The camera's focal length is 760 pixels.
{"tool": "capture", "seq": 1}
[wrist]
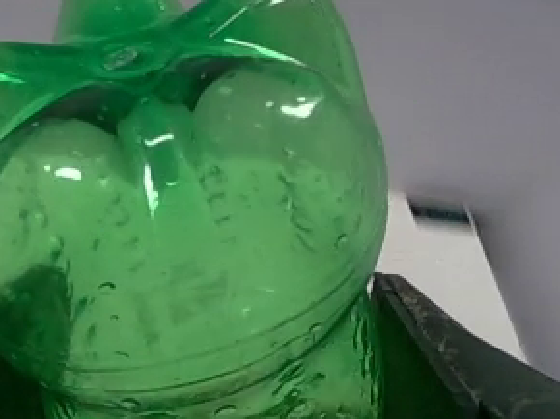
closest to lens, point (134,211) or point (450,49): point (134,211)
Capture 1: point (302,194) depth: 10.4cm
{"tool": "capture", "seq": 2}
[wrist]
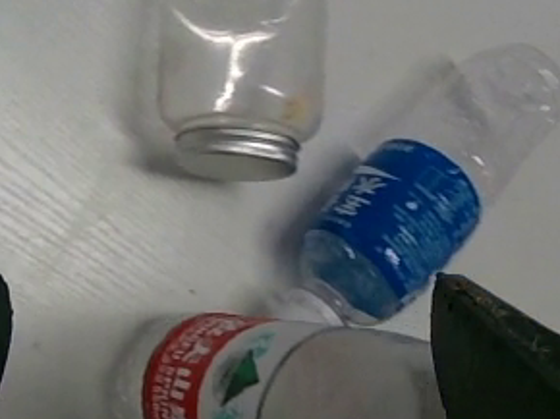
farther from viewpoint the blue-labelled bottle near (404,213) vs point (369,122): point (369,122)
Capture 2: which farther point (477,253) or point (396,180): point (477,253)
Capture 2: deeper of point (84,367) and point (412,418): point (84,367)
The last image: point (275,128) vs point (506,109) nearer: point (275,128)
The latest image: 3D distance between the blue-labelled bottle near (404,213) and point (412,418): 16.7cm
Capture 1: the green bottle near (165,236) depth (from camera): 9.4cm
